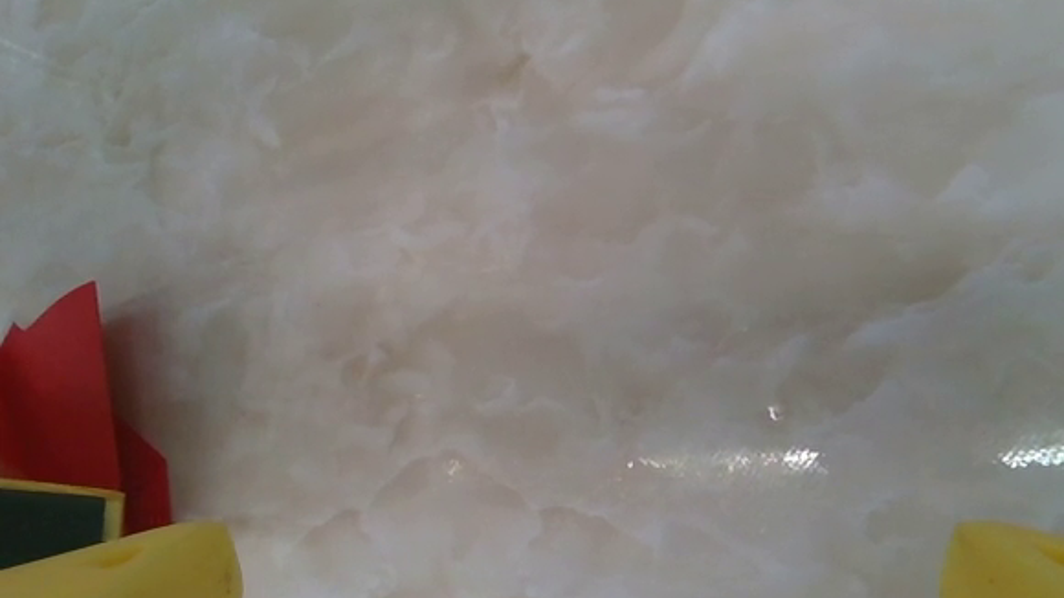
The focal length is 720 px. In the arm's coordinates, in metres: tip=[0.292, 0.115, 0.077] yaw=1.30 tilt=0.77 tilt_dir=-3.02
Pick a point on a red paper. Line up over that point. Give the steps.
Red paper: at (63, 437)
Where the gripper would land: (701, 520)
Error right in the picture: about -0.190 m
Error up in the picture: about 0.019 m
Picture right, in the arm's axes = (cos(yaw), sin(yaw)) = (cos(1.30), sin(1.30)) = (0.267, 0.964)
Picture up, in the arm's axes = (-sin(yaw), cos(yaw)) = (-0.964, 0.267)
Move = error right * picture right + error up * picture up = -0.190 * (0.267, 0.964) + 0.019 * (-0.964, 0.267) = (-0.069, -0.178) m
Target = tip + move = (0.292, 0.115) + (-0.069, -0.178) = (0.223, -0.063) m
Length of the move = sqrt((-0.069)^2 + (-0.178)^2) = 0.191 m
Lined up already (within 0.02 m)? 0.191 >= 0.02, so no
